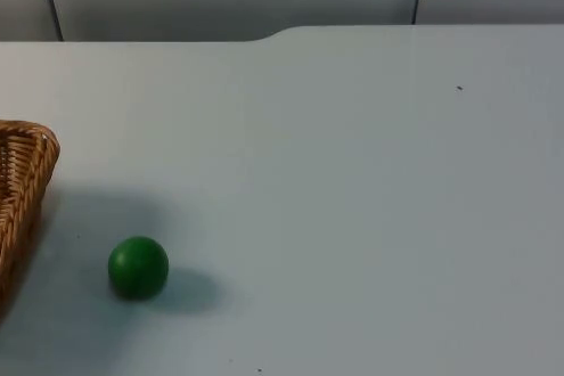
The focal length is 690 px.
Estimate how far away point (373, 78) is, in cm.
68.2
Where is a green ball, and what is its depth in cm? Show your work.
Position in the image: (137, 260)
Opposite edges: (138, 237), (138, 299)
Size in the image = 299 - 237 = 62 px
Actual size: about 4.4 cm
Distance = focal length * actual size / size in the image = 690 * 4.4 / 62 = 49.0 cm
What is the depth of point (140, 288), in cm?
49.5
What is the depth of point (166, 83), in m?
0.697
